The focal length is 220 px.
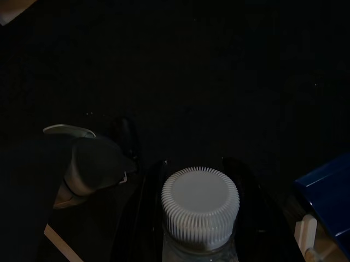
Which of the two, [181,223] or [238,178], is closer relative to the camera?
[181,223]

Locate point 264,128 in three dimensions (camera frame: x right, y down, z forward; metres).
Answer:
(0.249, 0.004, 0.613)

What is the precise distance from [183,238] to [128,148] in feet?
1.783

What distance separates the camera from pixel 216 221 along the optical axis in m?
0.065

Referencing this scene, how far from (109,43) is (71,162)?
45.8 cm

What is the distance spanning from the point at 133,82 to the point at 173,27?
18.3 cm

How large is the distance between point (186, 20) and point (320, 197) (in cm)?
61.1

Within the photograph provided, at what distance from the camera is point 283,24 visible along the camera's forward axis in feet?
1.926

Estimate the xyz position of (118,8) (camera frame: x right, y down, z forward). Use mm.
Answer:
(-150, -319, 590)

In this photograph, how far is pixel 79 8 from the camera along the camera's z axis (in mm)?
592

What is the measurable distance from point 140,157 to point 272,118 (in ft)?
1.267

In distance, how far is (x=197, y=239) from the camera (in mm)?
65

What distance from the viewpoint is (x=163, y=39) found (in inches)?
23.39

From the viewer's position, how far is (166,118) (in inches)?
24.10

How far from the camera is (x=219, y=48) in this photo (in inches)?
23.34

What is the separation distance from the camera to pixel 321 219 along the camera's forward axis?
56.8 cm

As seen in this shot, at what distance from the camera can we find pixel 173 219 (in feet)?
0.220

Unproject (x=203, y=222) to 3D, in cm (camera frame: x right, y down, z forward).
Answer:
(0.8, 2.8, 6.5)

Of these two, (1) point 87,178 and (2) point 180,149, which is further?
(2) point 180,149

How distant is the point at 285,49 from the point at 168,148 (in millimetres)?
419

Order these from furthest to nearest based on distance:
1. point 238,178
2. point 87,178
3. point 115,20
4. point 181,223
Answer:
point 115,20 > point 87,178 > point 238,178 > point 181,223

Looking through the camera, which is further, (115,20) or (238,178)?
(115,20)

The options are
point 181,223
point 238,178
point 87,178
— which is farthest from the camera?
point 87,178
